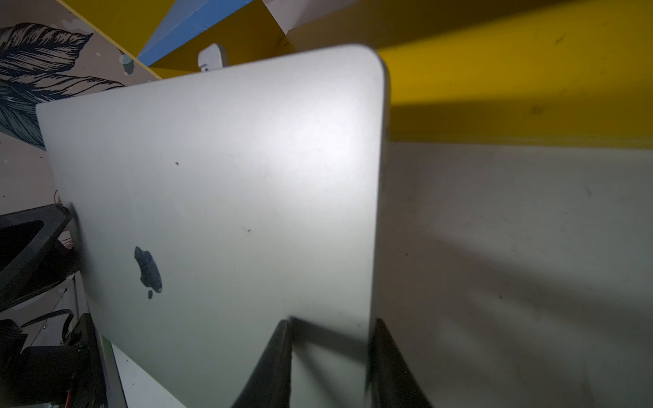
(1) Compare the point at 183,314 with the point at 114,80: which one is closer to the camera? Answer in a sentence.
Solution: The closer one is the point at 183,314.
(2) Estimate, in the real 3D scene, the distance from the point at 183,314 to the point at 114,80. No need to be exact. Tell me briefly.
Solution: roughly 638 millimetres
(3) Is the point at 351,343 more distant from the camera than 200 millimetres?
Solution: nope
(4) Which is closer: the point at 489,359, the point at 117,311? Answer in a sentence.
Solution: The point at 489,359 is closest.
